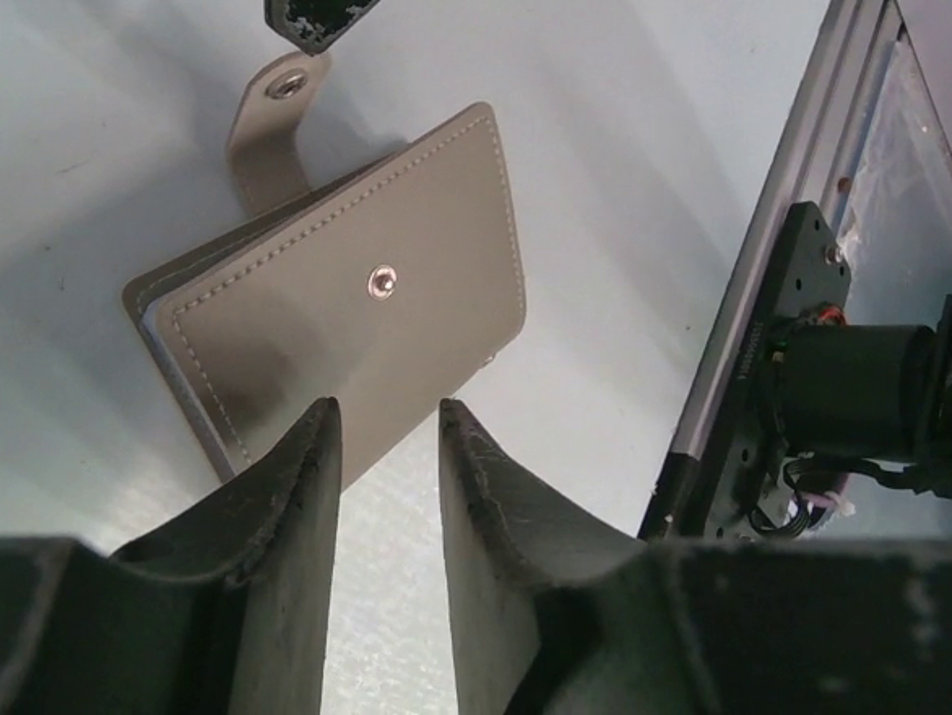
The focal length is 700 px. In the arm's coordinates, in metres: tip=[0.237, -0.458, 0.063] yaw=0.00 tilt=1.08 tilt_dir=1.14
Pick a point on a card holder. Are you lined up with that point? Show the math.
Card holder: pixel (350, 301)
Where the gripper would land if lowered vertically: (276, 400)
Offset right in the picture ~ 0.000 m
Offset up in the picture ~ 0.024 m
Picture right, in the arm's axes = (cos(yaw), sin(yaw)) = (cos(0.00), sin(0.00)) = (1.000, 0.000)
Picture up, in the arm's axes = (-sin(yaw), cos(yaw)) = (0.000, 1.000)
Move = offset right * picture right + offset up * picture up = 0.000 * (1.000, 0.000) + 0.024 * (0.000, 1.000) = (0.000, 0.024) m
Target = tip + move = (0.237, -0.458) + (0.000, 0.024) = (0.237, -0.434) m
Distance to move = sqrt(0.000**2 + 0.024**2) = 0.024 m
Lined up (within 0.02 m)? 0.024 >= 0.02, so no
